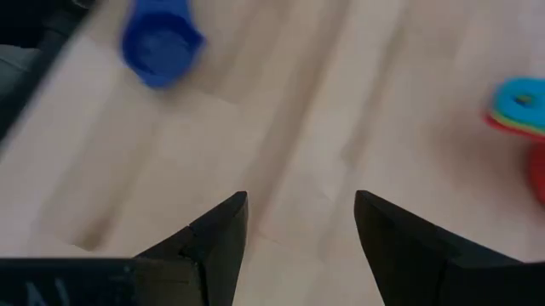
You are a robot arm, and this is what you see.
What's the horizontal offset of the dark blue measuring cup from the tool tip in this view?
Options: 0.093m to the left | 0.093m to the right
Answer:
0.093m to the left
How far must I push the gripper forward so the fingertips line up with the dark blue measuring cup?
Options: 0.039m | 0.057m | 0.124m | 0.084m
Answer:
0.124m
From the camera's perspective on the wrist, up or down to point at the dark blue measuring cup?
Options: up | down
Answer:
up
